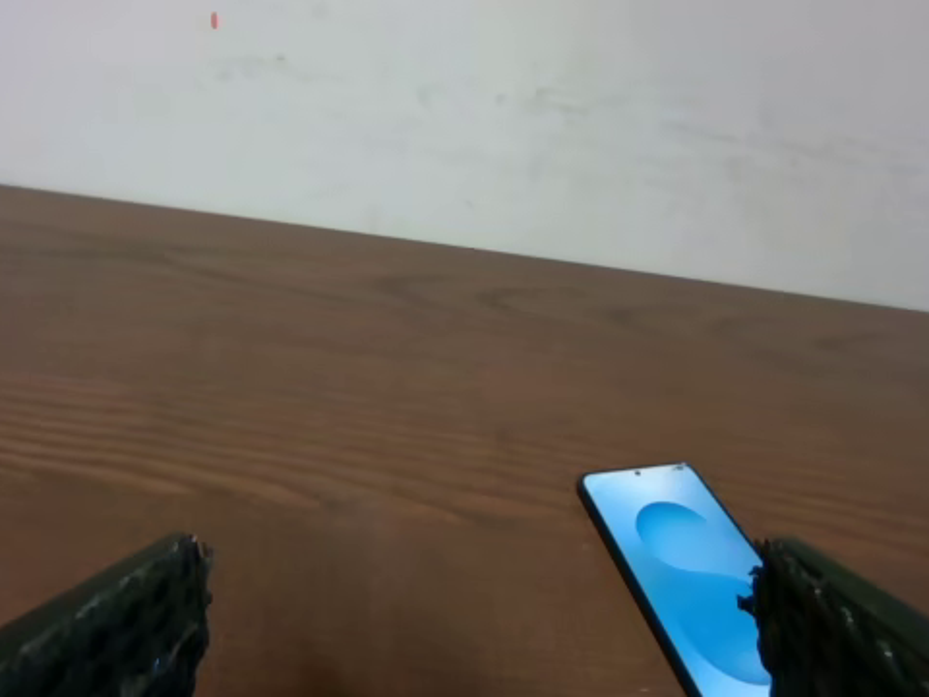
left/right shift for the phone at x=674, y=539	Right 10 cm
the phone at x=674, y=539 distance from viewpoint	32 cm
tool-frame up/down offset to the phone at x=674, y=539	Down 16 cm
